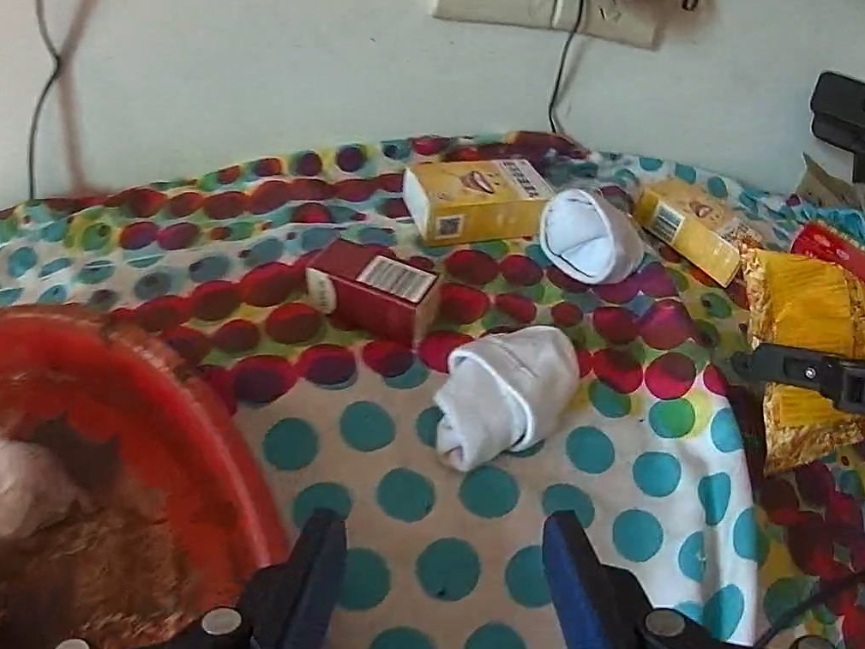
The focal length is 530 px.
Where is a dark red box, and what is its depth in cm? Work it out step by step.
Pixel: (363, 285)
Edge pixels: (356, 325), (388, 251)
Apparent span = √((388 − 356)² + (325 − 251)²) = 81 px
Real span ≈ 4.0 cm
Distance = focal length × real span / apparent span = 530 × 4.0 / 81 = 26.2 cm
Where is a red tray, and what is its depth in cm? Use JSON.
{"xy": [53, 362], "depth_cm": 21.7}
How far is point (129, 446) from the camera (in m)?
0.205
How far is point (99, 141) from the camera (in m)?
0.294
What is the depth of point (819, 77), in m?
0.342
